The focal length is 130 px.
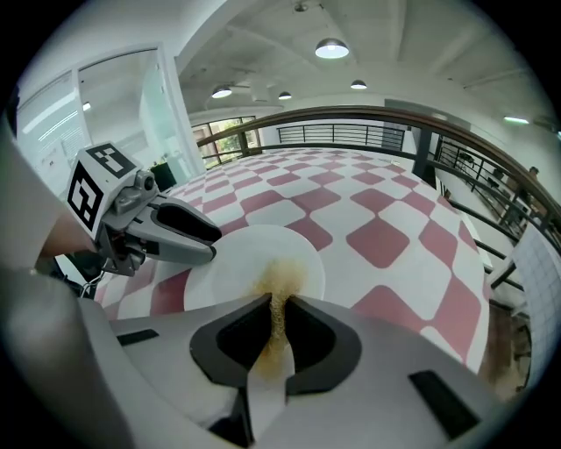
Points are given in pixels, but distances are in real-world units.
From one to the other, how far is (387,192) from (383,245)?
162mm

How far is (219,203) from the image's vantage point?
11.58 inches

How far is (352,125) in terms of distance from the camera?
4106mm

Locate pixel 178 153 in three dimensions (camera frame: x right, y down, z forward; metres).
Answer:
(-1.258, -0.919, 1.246)

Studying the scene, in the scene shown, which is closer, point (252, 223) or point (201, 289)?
point (201, 289)

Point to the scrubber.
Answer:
[280,282]

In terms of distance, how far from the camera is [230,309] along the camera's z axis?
0.236 ft

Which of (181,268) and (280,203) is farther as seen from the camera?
(280,203)

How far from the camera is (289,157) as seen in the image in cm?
53.1

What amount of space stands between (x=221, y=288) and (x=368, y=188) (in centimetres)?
32.3

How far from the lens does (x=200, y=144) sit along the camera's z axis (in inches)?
51.10

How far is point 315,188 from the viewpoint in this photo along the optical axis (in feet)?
0.896

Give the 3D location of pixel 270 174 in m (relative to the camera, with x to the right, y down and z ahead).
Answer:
(-0.032, -0.160, 0.382)

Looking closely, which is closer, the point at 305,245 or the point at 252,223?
the point at 305,245

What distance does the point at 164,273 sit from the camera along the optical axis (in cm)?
15.6

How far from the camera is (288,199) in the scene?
254 millimetres

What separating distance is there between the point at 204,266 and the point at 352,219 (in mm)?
217

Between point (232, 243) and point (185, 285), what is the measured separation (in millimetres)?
84
